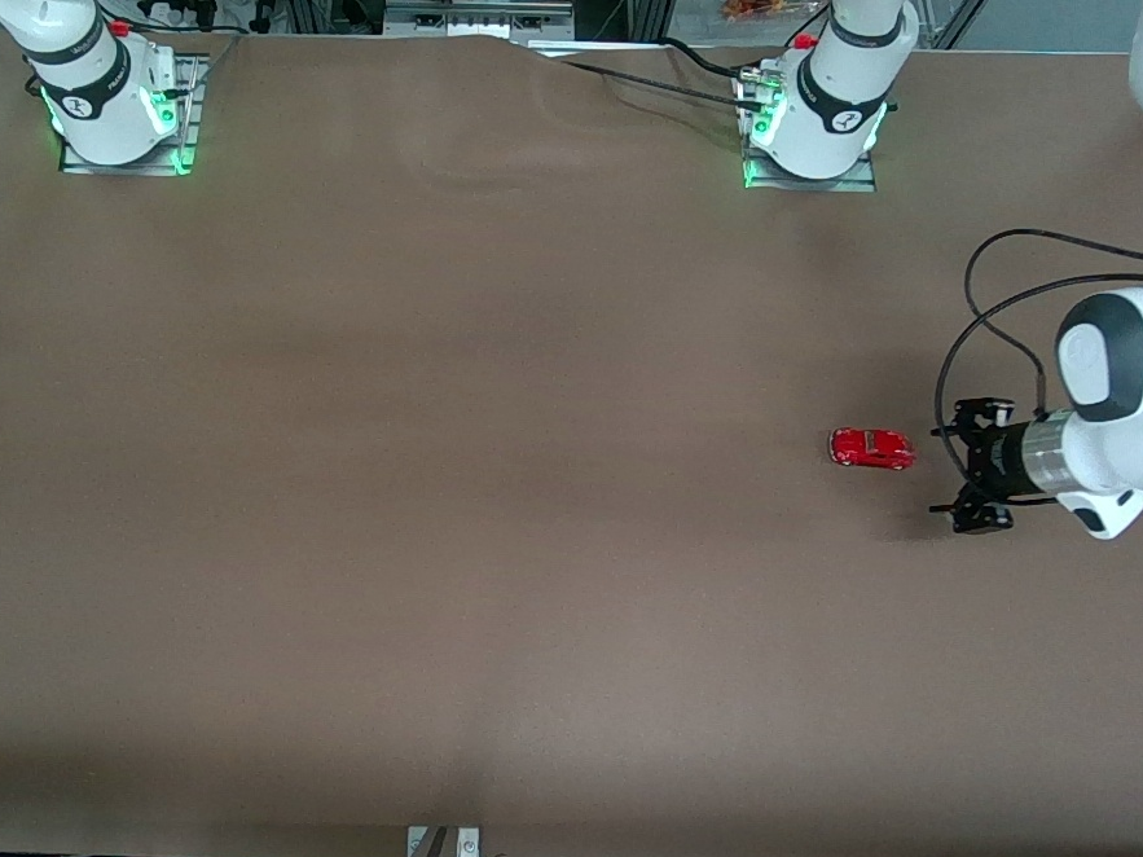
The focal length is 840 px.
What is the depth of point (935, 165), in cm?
126.0
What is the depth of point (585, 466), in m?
1.105
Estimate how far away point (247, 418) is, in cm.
112.9
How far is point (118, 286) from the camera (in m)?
1.192
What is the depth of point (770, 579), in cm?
105.6
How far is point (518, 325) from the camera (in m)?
1.171
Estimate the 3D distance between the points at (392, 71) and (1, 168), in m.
0.602
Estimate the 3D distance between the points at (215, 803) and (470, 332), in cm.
67.6
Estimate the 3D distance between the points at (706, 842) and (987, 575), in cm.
49.0
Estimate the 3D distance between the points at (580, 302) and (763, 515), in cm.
38.0
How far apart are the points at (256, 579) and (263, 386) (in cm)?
26.4
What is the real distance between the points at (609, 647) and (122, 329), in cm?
78.4
